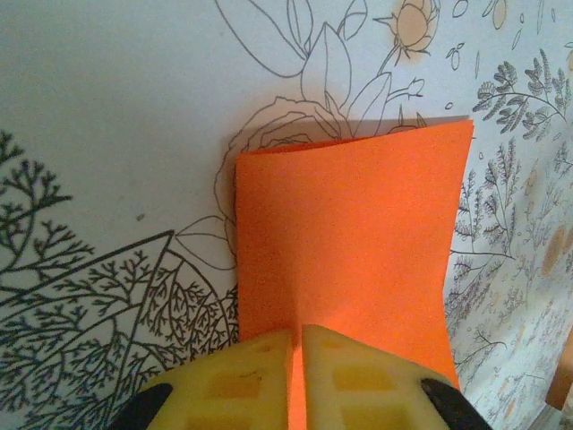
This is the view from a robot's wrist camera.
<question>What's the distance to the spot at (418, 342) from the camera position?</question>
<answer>143 millimetres</answer>
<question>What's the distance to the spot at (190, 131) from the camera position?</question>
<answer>62 millimetres</answer>
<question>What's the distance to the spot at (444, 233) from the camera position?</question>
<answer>130 millimetres</answer>
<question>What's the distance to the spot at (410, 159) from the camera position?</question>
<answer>103 millimetres</answer>
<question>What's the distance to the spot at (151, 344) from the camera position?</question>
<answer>69 millimetres</answer>
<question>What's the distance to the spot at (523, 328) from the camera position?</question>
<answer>262 millimetres</answer>
